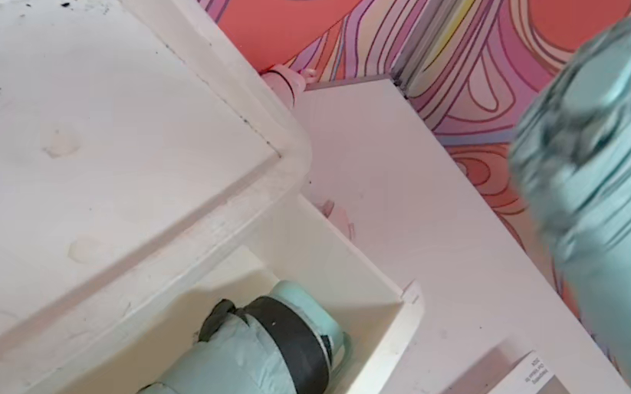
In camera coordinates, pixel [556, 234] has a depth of 0.148 metres.
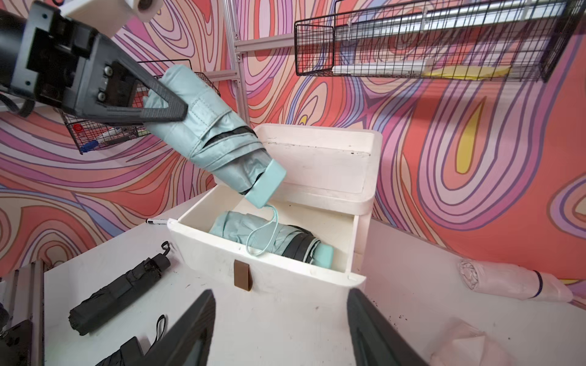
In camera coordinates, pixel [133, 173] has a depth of 0.671 metres.
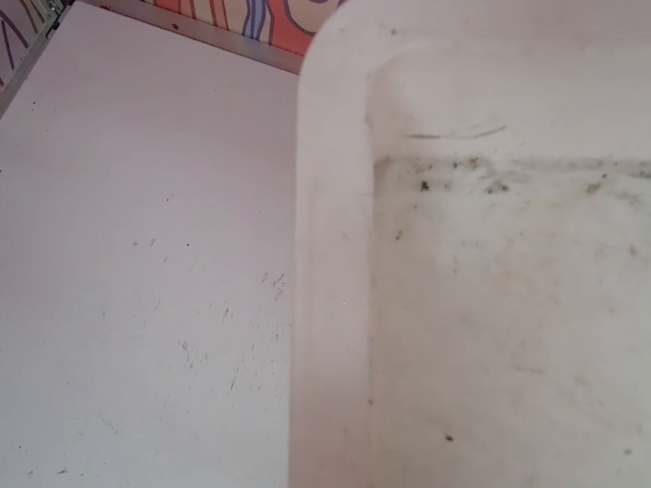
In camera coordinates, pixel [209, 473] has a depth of 0.317 metres.
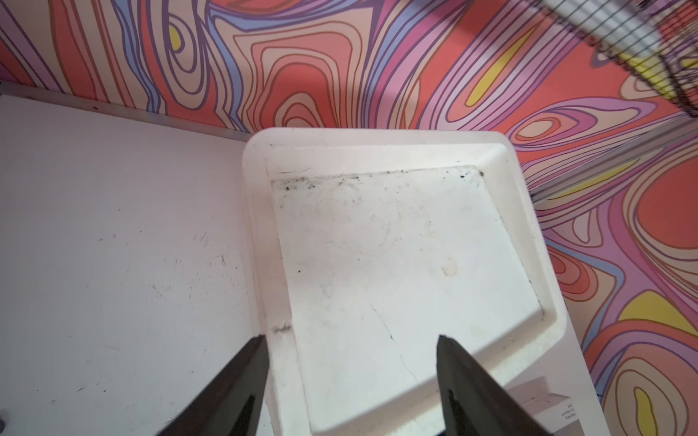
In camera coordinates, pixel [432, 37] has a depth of 0.357 metres.
